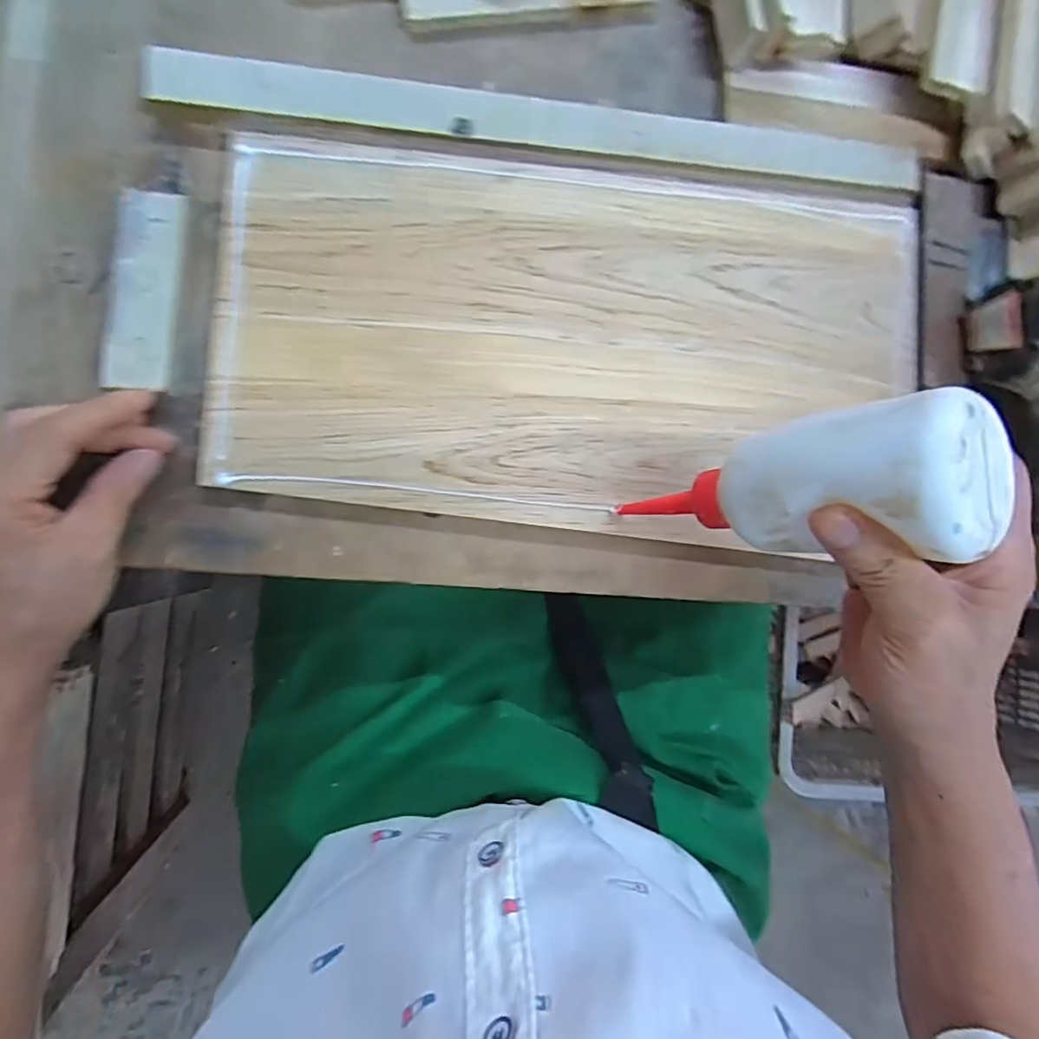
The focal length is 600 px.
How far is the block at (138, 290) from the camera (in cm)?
31.2
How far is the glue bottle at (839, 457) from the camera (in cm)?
26.5
